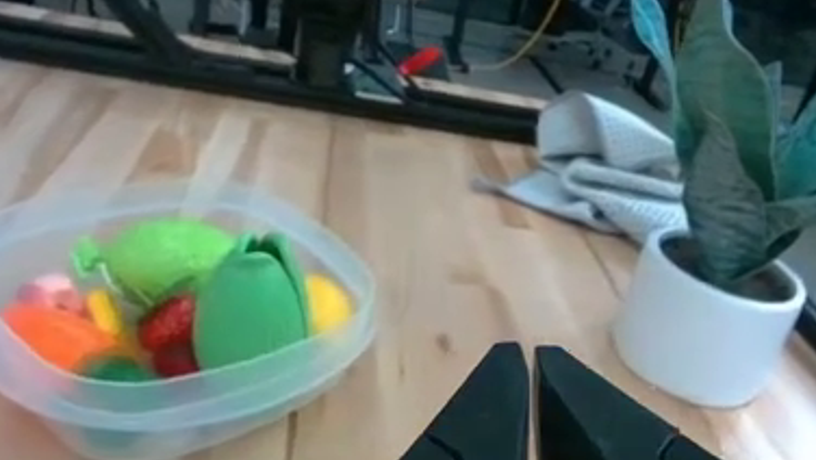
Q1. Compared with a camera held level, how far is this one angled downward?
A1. 28 degrees

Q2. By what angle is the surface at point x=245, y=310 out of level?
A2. 54 degrees

